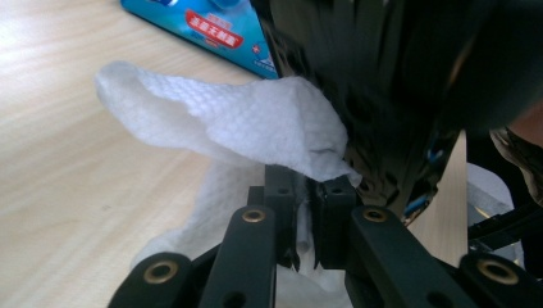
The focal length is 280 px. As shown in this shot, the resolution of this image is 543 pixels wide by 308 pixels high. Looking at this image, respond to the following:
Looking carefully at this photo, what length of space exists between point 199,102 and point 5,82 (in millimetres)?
157

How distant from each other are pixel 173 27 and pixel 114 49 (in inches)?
2.30

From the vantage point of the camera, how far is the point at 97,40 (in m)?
0.23

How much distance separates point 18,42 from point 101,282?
18.7 centimetres

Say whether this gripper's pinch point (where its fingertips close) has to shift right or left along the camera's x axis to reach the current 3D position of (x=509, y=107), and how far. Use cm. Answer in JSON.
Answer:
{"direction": "right", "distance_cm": 2.8}

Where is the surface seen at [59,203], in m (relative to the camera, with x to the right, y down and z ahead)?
(-0.113, 0.026, 0.147)

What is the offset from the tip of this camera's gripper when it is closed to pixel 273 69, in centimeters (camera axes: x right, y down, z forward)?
(-0.8, -8.7, 14.9)

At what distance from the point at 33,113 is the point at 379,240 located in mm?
209

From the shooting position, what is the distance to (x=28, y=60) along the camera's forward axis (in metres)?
0.19

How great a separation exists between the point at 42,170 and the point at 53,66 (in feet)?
0.29

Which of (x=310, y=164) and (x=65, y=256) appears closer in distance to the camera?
(x=310, y=164)

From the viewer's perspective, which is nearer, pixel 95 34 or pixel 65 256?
pixel 65 256

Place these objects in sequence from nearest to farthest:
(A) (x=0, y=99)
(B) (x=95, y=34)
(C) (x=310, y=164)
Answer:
(C) (x=310, y=164) < (A) (x=0, y=99) < (B) (x=95, y=34)

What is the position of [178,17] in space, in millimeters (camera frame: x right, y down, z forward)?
(-86, -127, 256)

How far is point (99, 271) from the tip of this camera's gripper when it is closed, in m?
0.11

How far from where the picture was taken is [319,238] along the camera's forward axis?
7.9 cm

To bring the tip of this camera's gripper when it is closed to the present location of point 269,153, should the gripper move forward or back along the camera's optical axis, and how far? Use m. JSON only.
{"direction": "back", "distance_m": 0.018}

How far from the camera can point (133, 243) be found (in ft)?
0.49

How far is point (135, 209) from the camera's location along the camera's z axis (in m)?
0.16

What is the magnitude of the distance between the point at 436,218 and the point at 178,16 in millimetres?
298

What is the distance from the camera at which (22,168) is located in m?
0.15

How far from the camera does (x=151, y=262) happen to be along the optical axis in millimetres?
59

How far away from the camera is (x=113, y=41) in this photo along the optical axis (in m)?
0.24

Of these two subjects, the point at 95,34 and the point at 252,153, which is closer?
the point at 252,153

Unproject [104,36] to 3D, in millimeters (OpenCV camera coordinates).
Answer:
(-143, -100, 235)

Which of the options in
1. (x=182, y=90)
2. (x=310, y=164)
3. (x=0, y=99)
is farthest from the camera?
(x=0, y=99)

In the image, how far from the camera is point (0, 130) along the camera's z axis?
15.9 centimetres
